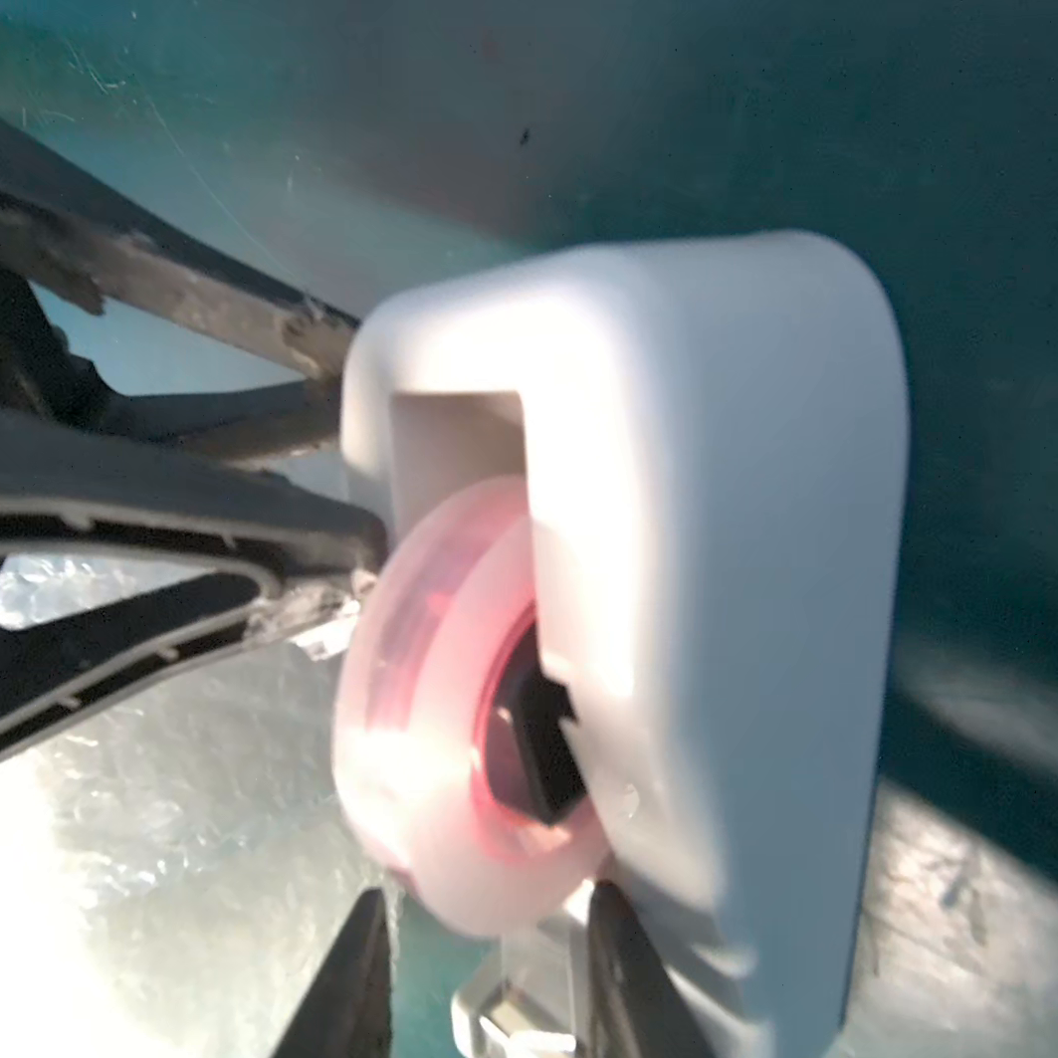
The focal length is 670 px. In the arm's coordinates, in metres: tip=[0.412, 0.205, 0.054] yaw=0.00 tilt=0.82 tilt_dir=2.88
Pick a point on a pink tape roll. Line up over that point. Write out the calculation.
Pink tape roll: pixel (483, 862)
Spot straight below the gripper: (535, 905)
Gap right in the picture ≈ 0.009 m, after correcting for the viewing angle (in raw pixels, the point is left of the landing spot)
Gap up in the picture ≈ 0.024 m
Picture right, in the arm's axes = (cos(yaw), sin(yaw)) = (cos(0.00), sin(0.00)) = (1.000, 0.000)
Picture up, in the arm's axes = (-sin(yaw), cos(yaw)) = (0.000, 1.000)
Move = gap right × picture right + gap up × picture up = 0.009 × (1.000, 0.000) + 0.024 × (0.000, 1.000) = (0.009, 0.024) m
New position = tip + move = (0.412, 0.205) + (0.009, 0.024) = (0.421, 0.229) m
Distance to move = √(0.009² + 0.024²) = 0.026 m
Lined up to begin with (within 0.02 m)? 0.026 ≥ 0.02, so no
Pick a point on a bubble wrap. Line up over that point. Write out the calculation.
Bubble wrap: pixel (164, 862)
Spot straight below the gripper: (535, 905)
Gap right in the picture ≈ -0.072 m
Gap up in the picture ≈ -0.016 m, after correcting for the viewing angle (in raw pixels, the point is above the landing spot)
Picture right, in the arm's axes = (cos(yaw), sin(yaw)) = (cos(0.00), sin(0.00)) = (1.000, 0.000)
Picture up, in the arm's axes = (-sin(yaw), cos(yaw)) = (0.000, 1.000)
Move = gap right × picture right + gap up × picture up = -0.072 × (1.000, 0.000) + (-0.016) × (0.000, 1.000) = (-0.072, -0.016) m
New position = tip + move = (0.412, 0.205) + (-0.072, -0.016) = (0.340, 0.189) m
Distance to move = √((-0.072)² + (-0.016)²) = 0.074 m
Lined up to begin with (within 0.02 m)? 0.074 ≥ 0.02, so no
